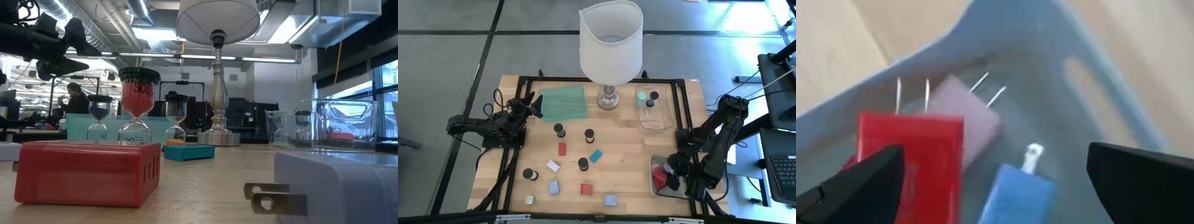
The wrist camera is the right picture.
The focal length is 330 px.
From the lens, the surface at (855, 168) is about 83 mm away.
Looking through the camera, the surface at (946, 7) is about 214 mm away.
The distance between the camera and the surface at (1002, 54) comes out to 207 mm.
